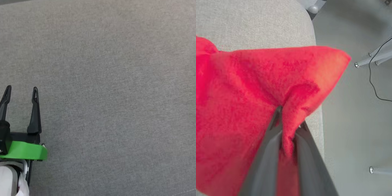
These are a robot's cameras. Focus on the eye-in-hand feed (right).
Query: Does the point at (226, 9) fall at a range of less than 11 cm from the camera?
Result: No.
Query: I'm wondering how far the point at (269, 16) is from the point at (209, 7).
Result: It comes to 11.0 cm.
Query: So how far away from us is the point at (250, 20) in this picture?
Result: 24.2 cm.
